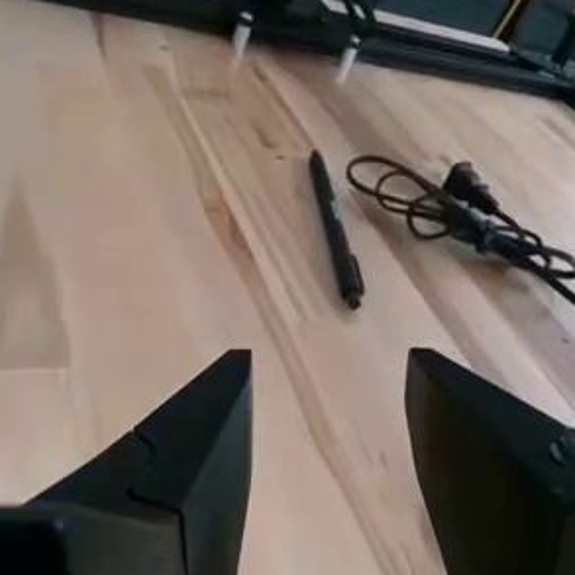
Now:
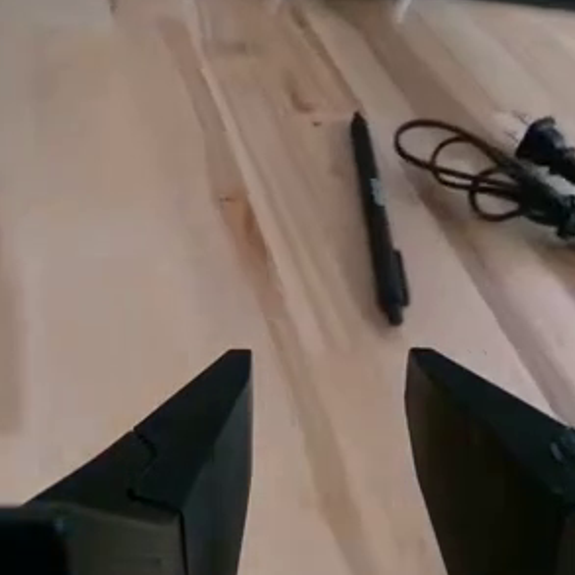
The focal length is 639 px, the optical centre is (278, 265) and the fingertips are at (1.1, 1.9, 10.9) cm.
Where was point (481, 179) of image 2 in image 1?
[416, 205]
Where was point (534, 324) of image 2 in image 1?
[461, 316]
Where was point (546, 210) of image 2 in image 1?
[467, 231]
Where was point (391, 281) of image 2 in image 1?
[350, 276]
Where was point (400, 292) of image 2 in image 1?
[357, 283]
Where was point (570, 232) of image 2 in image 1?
[486, 248]
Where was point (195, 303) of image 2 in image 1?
[194, 284]
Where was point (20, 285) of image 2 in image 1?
[53, 261]
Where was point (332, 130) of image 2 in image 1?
[294, 163]
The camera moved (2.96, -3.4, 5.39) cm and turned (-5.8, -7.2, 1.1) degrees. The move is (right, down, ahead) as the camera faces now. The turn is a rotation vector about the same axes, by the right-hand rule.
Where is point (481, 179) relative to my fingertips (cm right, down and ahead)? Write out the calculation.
Same point in image 1: (416, 205)
Lens distortion: small
Without the rotation = (416, 205) rotated by (5.8, 7.2, -1.1) degrees = (504, 132)
Shift in y = 132 - 179 = -47 px
Pixels from centre = 132 - 265 = -133 px
Depth = (focal length · move down - pixels from centre · move ahead) / shift = (639 · (-3.4) - (-133) · 5.39) / (-47) = (-2172.6 - (-716.87)) / (-47) = -1455.73 / (-47) = 31.0 cm
Right of the camera = (x - centre x) · depth / focal length = (481 - 278) · 31.0 / 639 = 9.8 cm
Down from the camera = (y - centre y) · depth / focal length = (179 - 265) · 31.0 / 639 = -4.2 cm
Offset = (right, down, depth) - fingertips = (9.8, -4.2, 31.0) - (1.1, 1.9, 10.9) = (8.7, -6.1, 20.1) cm
Between the fingers? no
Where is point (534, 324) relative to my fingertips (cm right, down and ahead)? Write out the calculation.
Same point in image 1: (461, 316)
Lens distortion: small
Without the rotation = (461, 316) rotated by (5.8, 7.2, -1.1) degrees = (551, 248)
Shift in y = 248 - 324 = -76 px
Pixels from centre = 248 - 265 = -17 px
Depth = (focal length · move down - pixels from centre · move ahead) / shift = (639 · (-3.4) - (-17) · 5.39) / (-76) = (-2172.6 - (-91.63)) / (-76) = -2080.97 / (-76) = 27.4 cm
Right of the camera = (x - centre x) · depth / focal length = (534 - 278) · 27.4 / 639 = 11.0 cm
Down from the camera = (y - centre y) · depth / focal length = (324 - 265) · 27.4 / 639 = 2.5 cm
Offset = (right, down, depth) - fingertips = (11.0, 2.5, 27.4) - (1.1, 1.9, 10.9) = (9.9, 0.6, 16.5) cm
Between the fingers? no
